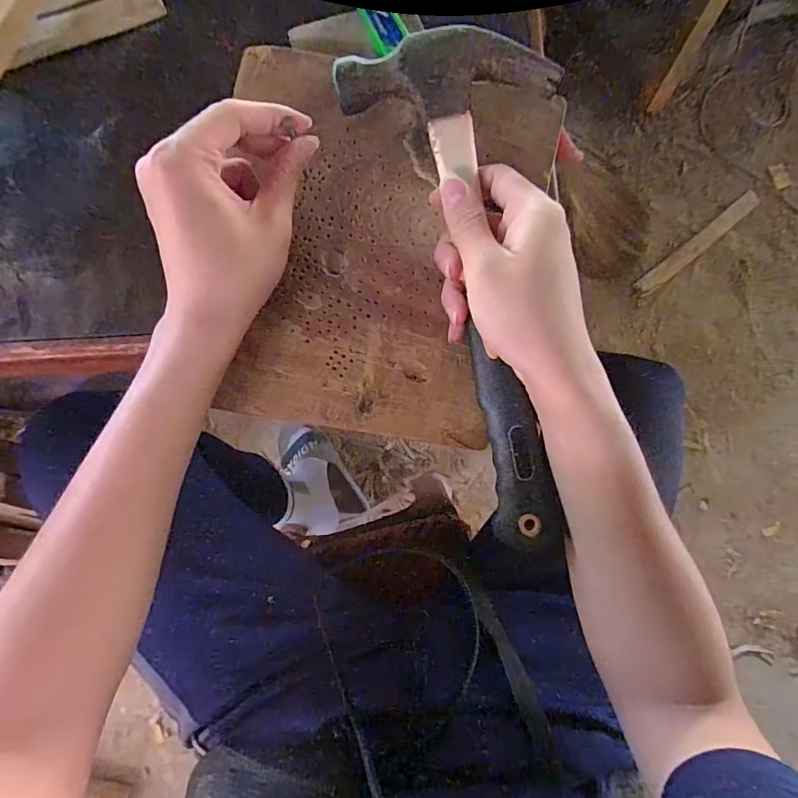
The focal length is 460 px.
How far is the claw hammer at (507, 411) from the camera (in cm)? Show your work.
Edges: (392, 50), (565, 527)
Physical size parallel to the image plane ~ 31.8 cm
Size in pixels = sqrt((565 - 392)**2 + (527 - 50)**2) = 507 px
Distance = focal length * physical size / size in pixels = 460 * 31.8 / 507 = 28.9 cm
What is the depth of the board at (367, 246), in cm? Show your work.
Edges: (323, 53), (323, 426)
Physical size parallel to the image plane ~ 25.1 cm
Size in pixels = 426 - 53 = 373 px
Distance = focal length * physical size / size in pixels = 460 * 25.1 / 373 = 31.0 cm
